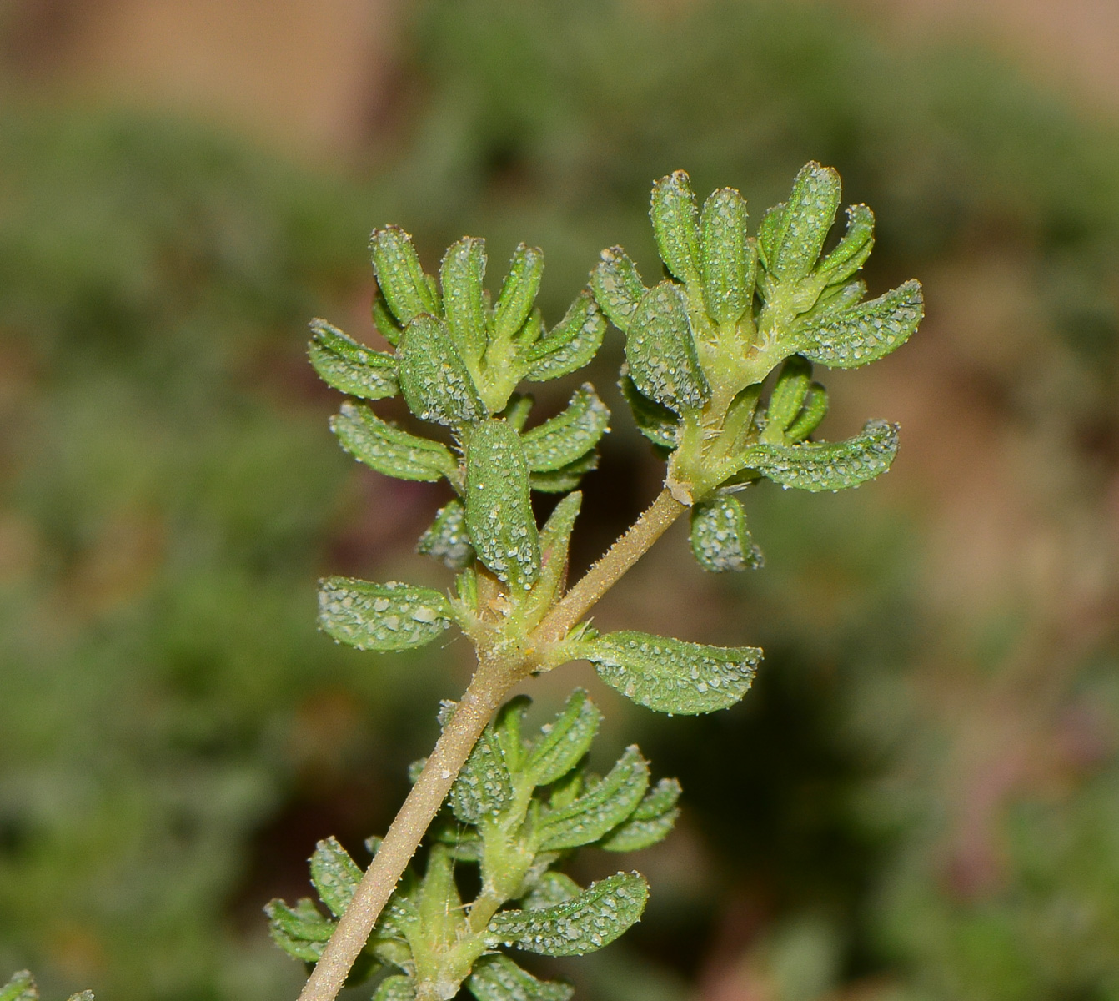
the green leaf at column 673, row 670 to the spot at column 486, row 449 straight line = 0.8 cm
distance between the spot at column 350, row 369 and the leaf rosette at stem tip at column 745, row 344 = 1.2 cm
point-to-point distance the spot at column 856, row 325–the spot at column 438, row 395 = 1.2 cm
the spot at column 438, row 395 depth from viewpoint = 5.4 cm
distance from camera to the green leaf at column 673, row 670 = 5.5 cm
